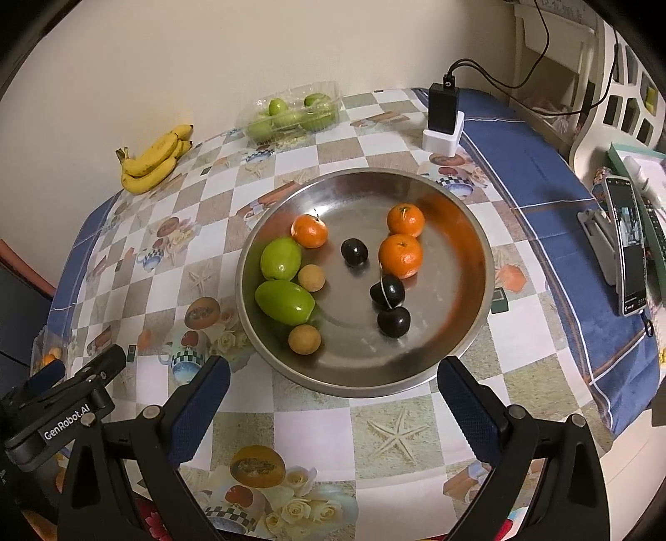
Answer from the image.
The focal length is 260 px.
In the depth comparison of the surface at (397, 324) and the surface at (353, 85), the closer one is the surface at (397, 324).
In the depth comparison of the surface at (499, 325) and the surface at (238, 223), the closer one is the surface at (499, 325).
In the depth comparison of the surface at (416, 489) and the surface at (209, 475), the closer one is the surface at (416, 489).
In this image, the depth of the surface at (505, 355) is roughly 179 millimeters.
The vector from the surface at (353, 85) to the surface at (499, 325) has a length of 536 millimeters.
